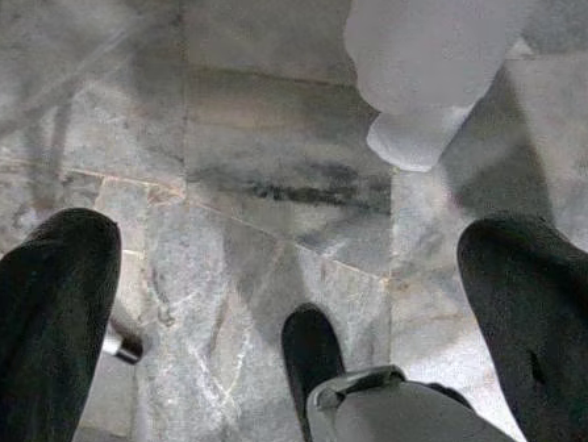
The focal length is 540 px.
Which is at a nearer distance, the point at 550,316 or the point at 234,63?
the point at 550,316

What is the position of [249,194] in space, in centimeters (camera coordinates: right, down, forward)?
(-5.6, -3.4, 66.3)

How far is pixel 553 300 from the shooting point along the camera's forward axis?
0.243 ft

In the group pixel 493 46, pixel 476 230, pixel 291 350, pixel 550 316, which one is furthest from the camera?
pixel 291 350

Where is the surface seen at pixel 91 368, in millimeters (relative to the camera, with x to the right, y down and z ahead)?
(-34, 25, 87)

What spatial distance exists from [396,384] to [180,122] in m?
0.48

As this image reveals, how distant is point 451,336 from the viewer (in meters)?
0.65

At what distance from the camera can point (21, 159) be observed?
0.67 metres

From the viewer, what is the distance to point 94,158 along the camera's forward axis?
0.67 meters

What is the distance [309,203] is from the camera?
662mm

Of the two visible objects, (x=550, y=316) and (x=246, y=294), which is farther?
(x=246, y=294)

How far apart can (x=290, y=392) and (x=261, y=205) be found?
228 mm

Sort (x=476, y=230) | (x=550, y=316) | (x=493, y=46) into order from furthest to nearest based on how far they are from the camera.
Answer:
(x=493, y=46), (x=476, y=230), (x=550, y=316)

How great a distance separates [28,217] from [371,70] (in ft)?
1.64

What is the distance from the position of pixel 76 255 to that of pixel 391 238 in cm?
60.0

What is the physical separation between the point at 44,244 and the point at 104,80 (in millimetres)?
663

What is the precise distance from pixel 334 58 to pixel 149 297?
383mm

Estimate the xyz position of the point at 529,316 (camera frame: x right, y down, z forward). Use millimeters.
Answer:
(34, 14, 81)

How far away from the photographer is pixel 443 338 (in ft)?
2.12

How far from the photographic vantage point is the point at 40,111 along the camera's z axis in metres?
0.67

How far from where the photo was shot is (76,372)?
0.08 meters

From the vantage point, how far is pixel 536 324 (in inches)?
3.10
